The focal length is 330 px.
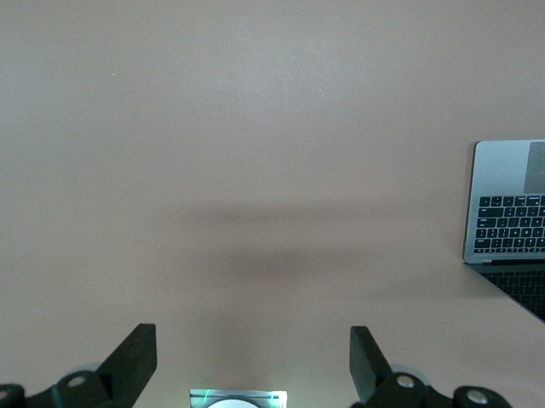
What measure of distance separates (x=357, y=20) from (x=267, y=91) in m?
0.17

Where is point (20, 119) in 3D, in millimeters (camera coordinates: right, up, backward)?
(-421, 147, -541)

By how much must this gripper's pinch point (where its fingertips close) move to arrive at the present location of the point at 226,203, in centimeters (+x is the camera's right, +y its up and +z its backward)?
(-7.3, 6.9, -39.9)

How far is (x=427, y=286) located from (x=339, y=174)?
260 millimetres

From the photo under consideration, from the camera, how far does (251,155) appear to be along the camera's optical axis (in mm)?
543

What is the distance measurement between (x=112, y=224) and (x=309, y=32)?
0.46 m

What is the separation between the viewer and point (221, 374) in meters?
0.64

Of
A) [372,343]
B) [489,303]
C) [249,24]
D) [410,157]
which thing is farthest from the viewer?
[489,303]

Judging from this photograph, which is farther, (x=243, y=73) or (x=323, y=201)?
(x=323, y=201)

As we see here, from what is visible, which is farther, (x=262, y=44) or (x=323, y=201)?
(x=323, y=201)

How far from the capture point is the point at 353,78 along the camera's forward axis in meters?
0.51

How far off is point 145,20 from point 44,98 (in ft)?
0.69

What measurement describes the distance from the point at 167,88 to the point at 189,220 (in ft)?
0.72

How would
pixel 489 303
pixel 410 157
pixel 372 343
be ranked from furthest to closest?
pixel 489 303
pixel 410 157
pixel 372 343

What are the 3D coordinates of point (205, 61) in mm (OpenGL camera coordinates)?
(-108, 228, -511)

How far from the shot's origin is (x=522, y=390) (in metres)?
0.63

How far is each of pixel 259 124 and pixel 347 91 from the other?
0.486 ft

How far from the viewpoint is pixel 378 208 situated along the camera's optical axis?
21.92 inches

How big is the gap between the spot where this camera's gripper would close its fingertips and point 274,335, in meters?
0.49

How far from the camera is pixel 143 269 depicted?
59.7 centimetres

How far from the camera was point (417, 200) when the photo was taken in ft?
1.81

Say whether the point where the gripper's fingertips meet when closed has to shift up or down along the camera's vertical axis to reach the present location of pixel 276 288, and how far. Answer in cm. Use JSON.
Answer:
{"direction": "down", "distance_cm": 8.4}

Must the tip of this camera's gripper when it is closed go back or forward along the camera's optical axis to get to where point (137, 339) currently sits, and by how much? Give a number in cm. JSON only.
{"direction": "back", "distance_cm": 3.3}

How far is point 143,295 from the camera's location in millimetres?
609

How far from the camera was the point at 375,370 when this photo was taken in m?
0.11

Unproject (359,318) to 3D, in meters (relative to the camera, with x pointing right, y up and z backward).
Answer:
(0.156, -0.204, -0.606)

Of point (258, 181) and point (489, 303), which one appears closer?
point (258, 181)
